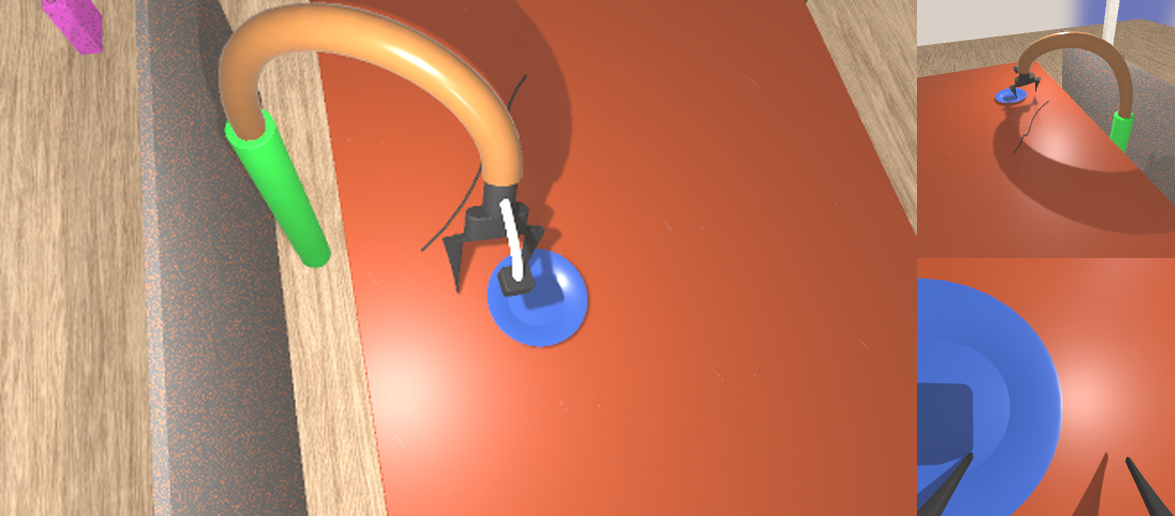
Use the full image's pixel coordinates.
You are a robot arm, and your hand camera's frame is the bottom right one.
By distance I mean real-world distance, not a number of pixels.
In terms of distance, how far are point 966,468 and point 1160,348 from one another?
0.185 m

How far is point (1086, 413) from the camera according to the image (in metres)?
0.145

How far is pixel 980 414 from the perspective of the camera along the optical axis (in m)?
0.133

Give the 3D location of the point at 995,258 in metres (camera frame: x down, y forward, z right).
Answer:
(-0.104, 0.152, -0.040)

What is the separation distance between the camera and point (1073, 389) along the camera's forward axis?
0.480 feet

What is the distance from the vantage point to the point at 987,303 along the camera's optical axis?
0.131 m

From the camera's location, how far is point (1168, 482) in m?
0.146

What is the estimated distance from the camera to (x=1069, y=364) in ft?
0.487

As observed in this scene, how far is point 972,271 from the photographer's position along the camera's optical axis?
0.487ft

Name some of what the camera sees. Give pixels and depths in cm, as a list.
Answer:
- plate (957,407): 13.2 cm

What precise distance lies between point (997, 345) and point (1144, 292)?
0.142 metres

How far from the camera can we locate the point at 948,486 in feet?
0.332

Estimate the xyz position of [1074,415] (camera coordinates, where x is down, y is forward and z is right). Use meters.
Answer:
(0.024, 0.144, 0.023)
